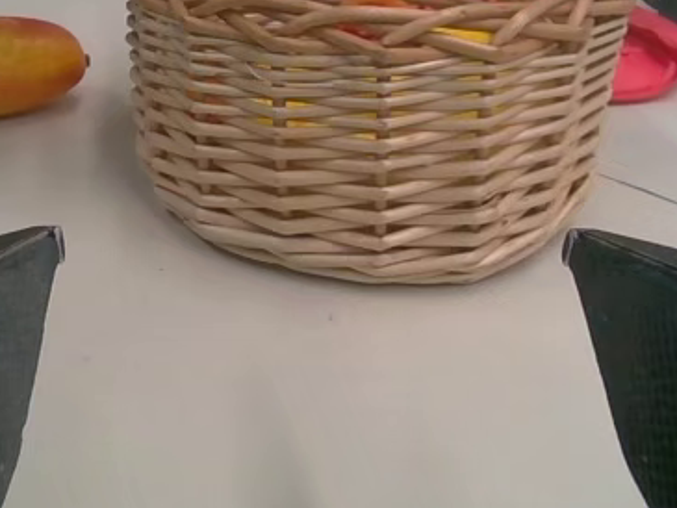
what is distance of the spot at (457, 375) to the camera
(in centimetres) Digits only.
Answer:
22.5
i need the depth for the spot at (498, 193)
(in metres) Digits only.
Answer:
0.250
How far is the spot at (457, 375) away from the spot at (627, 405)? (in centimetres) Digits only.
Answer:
13.5
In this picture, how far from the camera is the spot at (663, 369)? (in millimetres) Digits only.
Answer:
82
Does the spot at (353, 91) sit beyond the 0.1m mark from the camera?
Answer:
Yes
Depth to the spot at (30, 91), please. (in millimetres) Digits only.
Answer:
347
